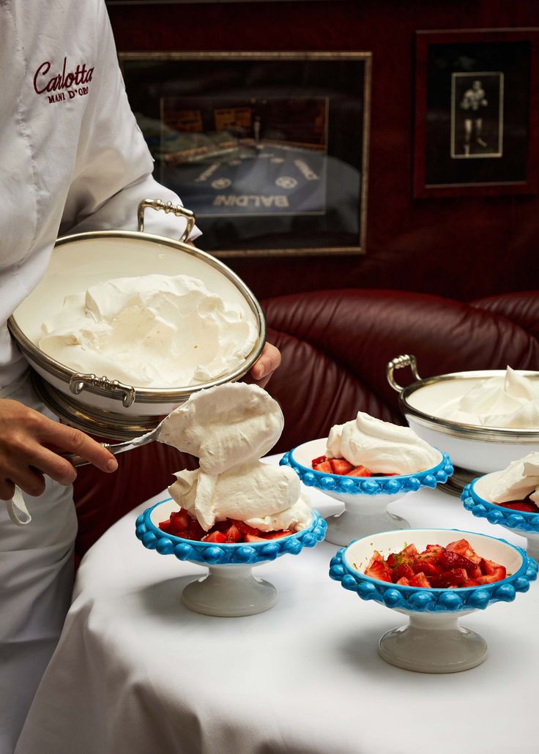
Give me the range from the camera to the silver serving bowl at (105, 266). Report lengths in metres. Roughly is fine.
1.5 m.
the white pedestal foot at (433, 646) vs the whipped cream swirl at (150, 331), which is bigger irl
The whipped cream swirl.
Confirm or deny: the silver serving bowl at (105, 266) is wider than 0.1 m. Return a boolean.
True
